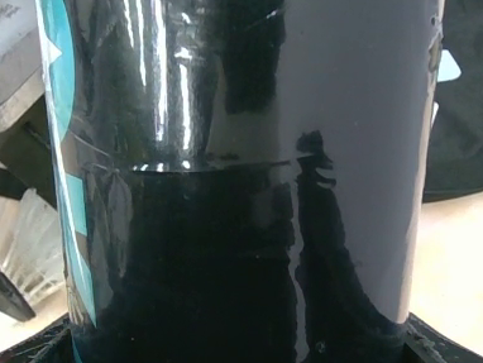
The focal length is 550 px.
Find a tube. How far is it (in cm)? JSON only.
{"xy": [240, 34], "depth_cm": 6.6}
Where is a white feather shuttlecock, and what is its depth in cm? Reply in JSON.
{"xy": [32, 266], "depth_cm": 34.5}
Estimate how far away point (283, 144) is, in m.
0.072
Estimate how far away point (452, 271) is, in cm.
34.8
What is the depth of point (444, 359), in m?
0.097
